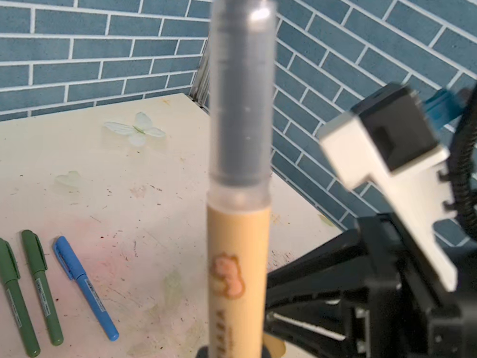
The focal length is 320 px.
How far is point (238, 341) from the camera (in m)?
0.06
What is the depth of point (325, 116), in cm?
70.1
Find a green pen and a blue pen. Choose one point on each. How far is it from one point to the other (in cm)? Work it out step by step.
Green pen: pixel (30, 240), depth ≈ 38.7 cm
Blue pen: pixel (62, 248), depth ≈ 39.4 cm
Difference across the image ≈ 3.7 cm
Depth difference = 39.4 - 38.7 = 0.7 cm
Distance = √(difference across the image² + depth difference²) = √(3.7² + 0.7²) = 3.8 cm
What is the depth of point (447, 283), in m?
0.15
